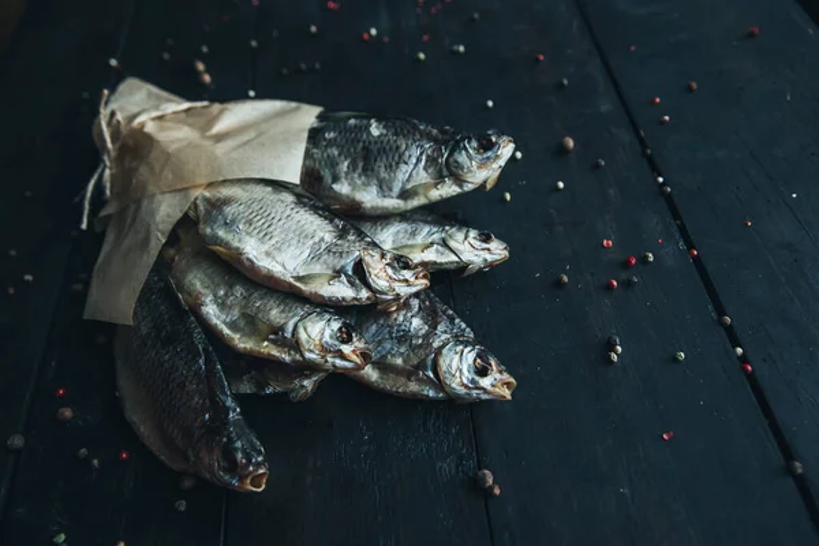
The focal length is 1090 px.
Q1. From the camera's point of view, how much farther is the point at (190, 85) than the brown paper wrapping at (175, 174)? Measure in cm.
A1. Relative to the camera, the point at (190, 85) is deeper than the brown paper wrapping at (175, 174) by 15.3 centimeters.

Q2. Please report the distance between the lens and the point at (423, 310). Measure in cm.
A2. The distance from the camera to the point at (423, 310) comes out to 61.5 centimeters.

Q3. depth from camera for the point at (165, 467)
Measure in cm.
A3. Seen from the camera, the point at (165, 467) lies at a depth of 59.2 centimeters.

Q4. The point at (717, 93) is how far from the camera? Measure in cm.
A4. From where the picture was taken, the point at (717, 93) is about 76.5 centimeters away.

